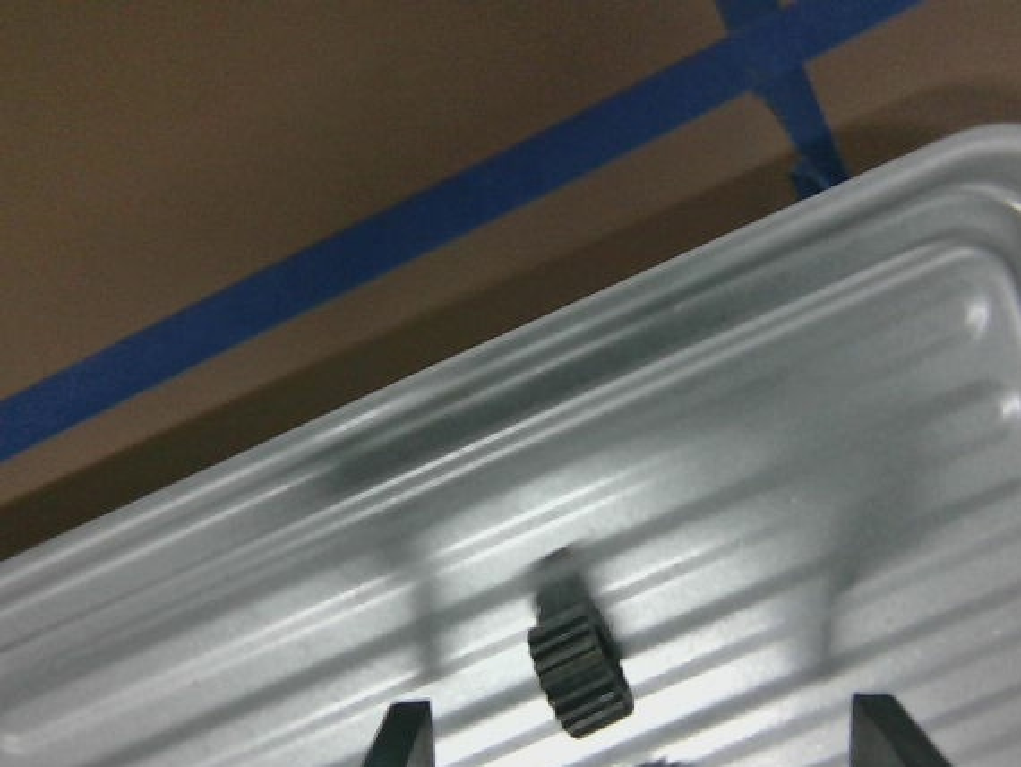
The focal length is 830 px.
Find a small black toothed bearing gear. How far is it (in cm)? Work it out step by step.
Pixel: (575, 653)
Edge pixels: (537, 570), (604, 724)
Size in the image = sqrt((604 - 537)**2 + (724 - 570)**2) = 168 px
True size ~ 3.1 cm
Distance from the camera = focal length * true size / size in the image = 830 * 3.1 / 168 = 15.3 cm
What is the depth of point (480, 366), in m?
0.15
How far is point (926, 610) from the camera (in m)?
0.16
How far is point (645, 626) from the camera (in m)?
0.16
